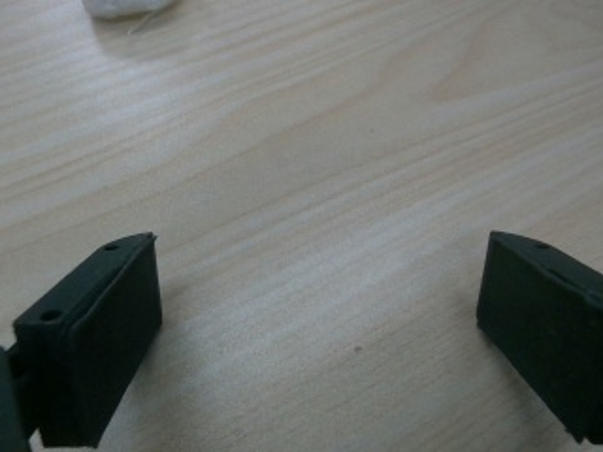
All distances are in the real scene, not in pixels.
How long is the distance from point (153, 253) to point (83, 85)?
0.092m

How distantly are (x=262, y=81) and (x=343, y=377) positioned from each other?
10.3 centimetres

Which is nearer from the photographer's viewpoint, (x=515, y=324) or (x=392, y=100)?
(x=515, y=324)

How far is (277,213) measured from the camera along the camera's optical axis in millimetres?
121

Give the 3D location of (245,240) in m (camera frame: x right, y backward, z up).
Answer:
(-0.016, -0.117, -0.004)

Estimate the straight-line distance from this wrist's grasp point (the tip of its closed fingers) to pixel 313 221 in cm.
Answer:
1.1

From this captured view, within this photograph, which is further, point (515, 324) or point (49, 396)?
point (515, 324)

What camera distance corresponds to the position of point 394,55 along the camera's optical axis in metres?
0.155

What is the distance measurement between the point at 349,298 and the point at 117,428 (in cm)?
6.4

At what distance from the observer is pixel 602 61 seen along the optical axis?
15.8 centimetres

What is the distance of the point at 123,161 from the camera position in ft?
0.419

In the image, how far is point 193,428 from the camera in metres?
0.093

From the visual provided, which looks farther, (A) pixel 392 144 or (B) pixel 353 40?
(B) pixel 353 40

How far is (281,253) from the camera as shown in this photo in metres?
0.115

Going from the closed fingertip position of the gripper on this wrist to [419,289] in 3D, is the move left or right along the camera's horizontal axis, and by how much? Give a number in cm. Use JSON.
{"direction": "right", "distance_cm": 2.6}

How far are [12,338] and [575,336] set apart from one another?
12.3cm

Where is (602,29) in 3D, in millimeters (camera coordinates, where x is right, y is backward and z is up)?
(120, -167, 79)

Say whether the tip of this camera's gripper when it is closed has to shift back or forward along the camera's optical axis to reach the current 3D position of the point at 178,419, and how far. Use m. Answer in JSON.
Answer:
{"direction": "back", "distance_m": 0.020}

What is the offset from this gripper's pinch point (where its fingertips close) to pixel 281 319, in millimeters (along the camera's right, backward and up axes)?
(-11, 8, -17)

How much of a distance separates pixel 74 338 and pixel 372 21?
0.515ft

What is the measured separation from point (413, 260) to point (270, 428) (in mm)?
58

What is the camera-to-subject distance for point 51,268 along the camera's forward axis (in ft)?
0.362

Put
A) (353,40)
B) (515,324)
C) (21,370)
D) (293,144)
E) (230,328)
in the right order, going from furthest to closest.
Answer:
(353,40)
(293,144)
(230,328)
(515,324)
(21,370)

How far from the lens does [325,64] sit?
152 mm

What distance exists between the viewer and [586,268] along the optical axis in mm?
74

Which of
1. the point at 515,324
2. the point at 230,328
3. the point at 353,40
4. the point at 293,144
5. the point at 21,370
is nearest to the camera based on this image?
the point at 21,370

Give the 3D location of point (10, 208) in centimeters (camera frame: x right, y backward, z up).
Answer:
(-8.7, -11.8, 0.5)
